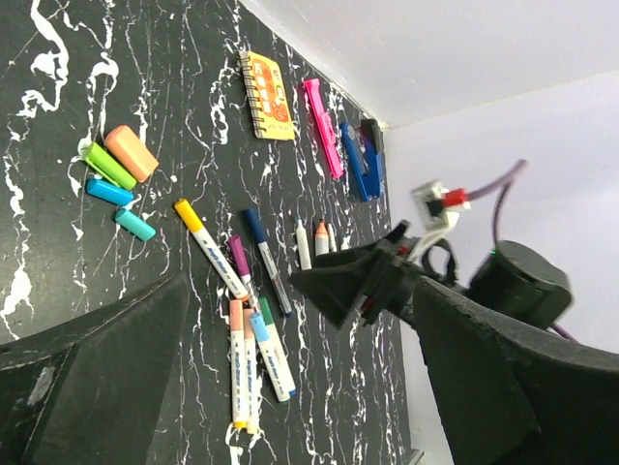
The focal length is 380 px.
(1) Quick one: the point at column 614, row 285 or the point at column 211, row 448, which is farther out from the camera?
Options: the point at column 614, row 285 | the point at column 211, row 448
Solution: the point at column 614, row 285
(2) Looking at this photo, is the point at column 563, row 222 or the point at column 582, row 449 farther from where the picture was taken?
Options: the point at column 563, row 222 | the point at column 582, row 449
Solution: the point at column 563, row 222
(3) Give the depth of the point at column 220, row 36 relative to the camera.
Options: 3685 mm | 429 mm | 878 mm | 1799 mm
Solution: 429 mm
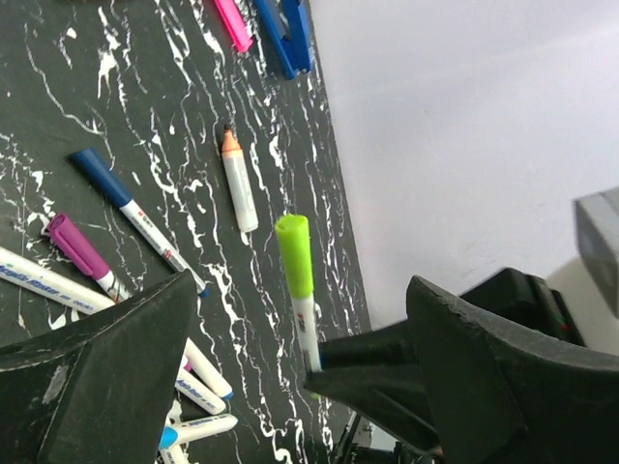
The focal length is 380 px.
(4) Quick one: the point at column 148, row 353 or the point at column 500, row 294, which is farther out from the camera?
Options: the point at column 148, row 353 | the point at column 500, row 294
Solution: the point at column 500, row 294
(5) Looking at this photo, is the point at column 177, row 307 or the point at column 259, row 406 farther from where the picture was taken?
Options: the point at column 177, row 307 | the point at column 259, row 406
Solution: the point at column 259, row 406
(6) Give the depth of the point at column 536, row 397 relative to the camera.
Options: 11 mm | 36 mm | 20 mm | 65 mm
Solution: 65 mm
